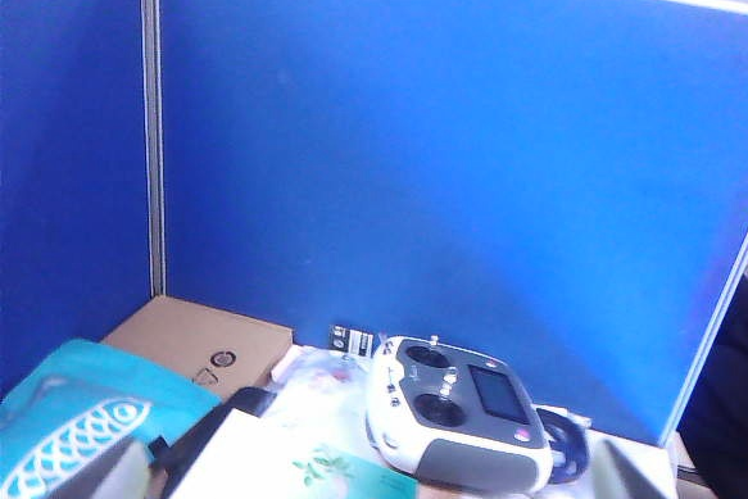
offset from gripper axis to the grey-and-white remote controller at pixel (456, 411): Right by 3.6 cm and down by 30.6 cm.
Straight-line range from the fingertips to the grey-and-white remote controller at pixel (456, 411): 42.0 cm.
